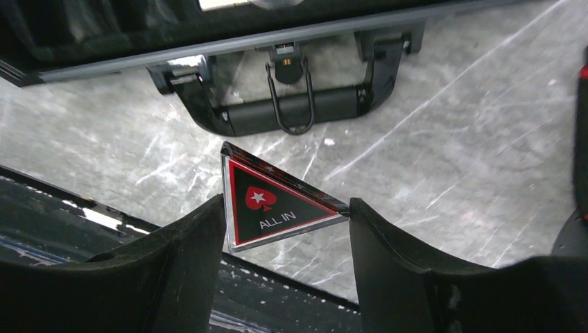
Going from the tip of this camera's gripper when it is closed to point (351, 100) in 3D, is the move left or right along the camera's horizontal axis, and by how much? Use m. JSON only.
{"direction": "right", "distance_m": 0.041}

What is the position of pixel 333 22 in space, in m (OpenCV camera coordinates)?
(0.018, -0.075, 0.158)

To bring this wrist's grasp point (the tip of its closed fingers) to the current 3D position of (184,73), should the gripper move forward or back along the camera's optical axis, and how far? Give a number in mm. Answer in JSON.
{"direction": "forward", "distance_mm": 25}

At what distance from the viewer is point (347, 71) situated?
217 mm

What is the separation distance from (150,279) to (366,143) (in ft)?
0.635

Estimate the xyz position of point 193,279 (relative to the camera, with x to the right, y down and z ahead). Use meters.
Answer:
(-0.035, 0.038, 0.100)

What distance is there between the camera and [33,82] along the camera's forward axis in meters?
0.165

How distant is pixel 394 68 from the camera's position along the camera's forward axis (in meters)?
0.186

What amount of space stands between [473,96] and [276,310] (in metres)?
0.262

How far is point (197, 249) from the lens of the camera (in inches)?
4.09

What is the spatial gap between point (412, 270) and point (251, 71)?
0.606 feet

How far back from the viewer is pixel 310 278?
0.288 metres

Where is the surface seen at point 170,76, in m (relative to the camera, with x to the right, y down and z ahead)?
(-0.075, -0.052, 0.175)

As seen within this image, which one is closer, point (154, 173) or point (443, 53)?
point (443, 53)

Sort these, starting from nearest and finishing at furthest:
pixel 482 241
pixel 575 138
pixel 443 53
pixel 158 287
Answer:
pixel 158 287 → pixel 443 53 → pixel 575 138 → pixel 482 241

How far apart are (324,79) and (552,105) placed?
178mm

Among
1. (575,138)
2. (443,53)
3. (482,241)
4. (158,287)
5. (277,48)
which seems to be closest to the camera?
(158,287)

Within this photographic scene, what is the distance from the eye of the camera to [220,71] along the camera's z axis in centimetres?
21.4

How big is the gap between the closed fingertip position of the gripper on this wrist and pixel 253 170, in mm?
29

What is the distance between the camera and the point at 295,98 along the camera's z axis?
20.2 cm

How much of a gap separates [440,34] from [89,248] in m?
0.336

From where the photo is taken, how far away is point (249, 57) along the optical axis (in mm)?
211

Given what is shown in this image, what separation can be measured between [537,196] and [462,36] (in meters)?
0.159

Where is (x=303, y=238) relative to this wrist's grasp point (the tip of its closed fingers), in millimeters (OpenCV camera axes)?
(9, 47, 121)

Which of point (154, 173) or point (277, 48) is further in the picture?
point (154, 173)

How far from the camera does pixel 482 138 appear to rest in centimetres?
23.9
